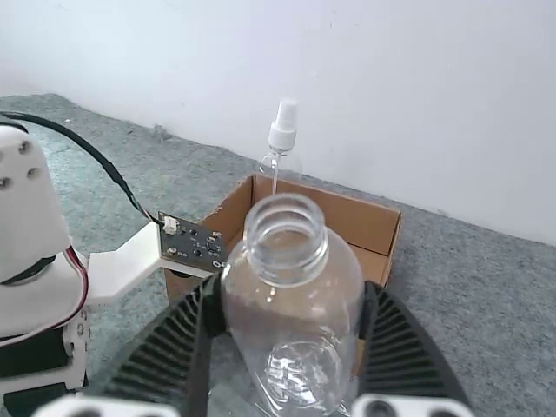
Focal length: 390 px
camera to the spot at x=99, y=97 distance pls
Around 60.2 centimetres.

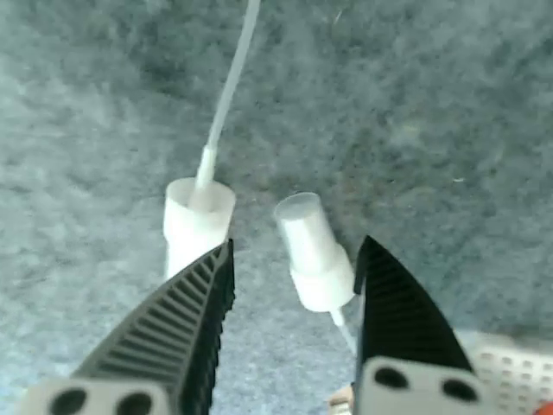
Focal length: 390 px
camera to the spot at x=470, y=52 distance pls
Around 12.5 centimetres.

